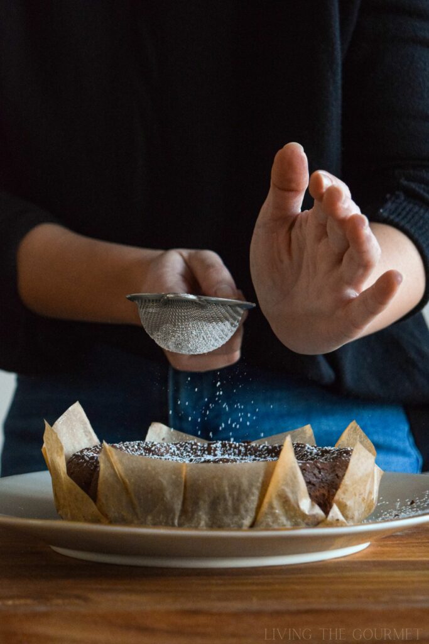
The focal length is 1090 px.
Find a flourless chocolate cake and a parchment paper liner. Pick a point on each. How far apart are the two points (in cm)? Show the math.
Flourless chocolate cake: at (306, 456), depth: about 68.4 cm
Parchment paper liner: at (207, 483), depth: about 60.7 cm
Gap in the image plane: about 6.2 cm
Depth gap = 68.4 - 60.7 = 7.7 cm
Straight-line distance = sqrt(gap in the image plane^2 + depth gap^2) = sqrt(6.2^2 + 7.7^2) = 9.9 cm
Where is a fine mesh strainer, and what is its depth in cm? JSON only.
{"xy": [188, 320], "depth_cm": 74.8}
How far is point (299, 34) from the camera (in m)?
0.94
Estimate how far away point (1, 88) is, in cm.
101.7
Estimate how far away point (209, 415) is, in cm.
91.5
